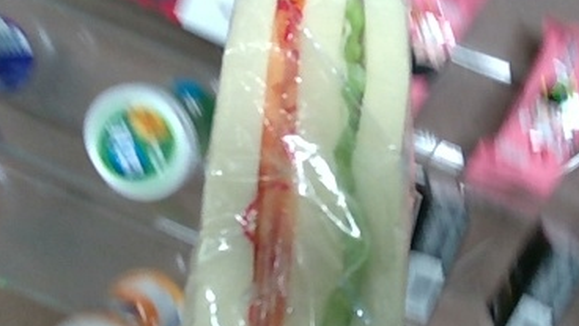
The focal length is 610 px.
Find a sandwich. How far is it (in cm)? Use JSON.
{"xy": [295, 325], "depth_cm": 13.0}
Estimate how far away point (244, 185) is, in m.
0.144
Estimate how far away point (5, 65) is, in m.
0.371
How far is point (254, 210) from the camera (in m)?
0.141
